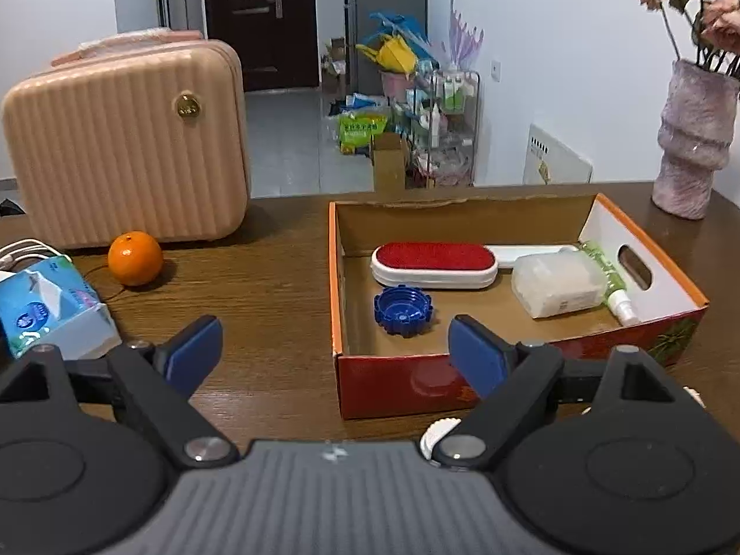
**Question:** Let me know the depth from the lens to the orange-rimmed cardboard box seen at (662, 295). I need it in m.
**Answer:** roughly 0.333 m

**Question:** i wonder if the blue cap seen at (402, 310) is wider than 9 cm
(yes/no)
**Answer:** no

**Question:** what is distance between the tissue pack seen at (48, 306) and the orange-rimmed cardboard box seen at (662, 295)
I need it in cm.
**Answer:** roughly 57.8 cm

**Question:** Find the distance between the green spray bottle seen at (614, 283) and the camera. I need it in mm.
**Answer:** roughly 378 mm

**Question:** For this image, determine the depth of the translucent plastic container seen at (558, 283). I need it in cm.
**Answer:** roughly 37.2 cm

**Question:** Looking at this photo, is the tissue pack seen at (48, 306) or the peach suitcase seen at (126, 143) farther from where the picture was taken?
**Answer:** the peach suitcase

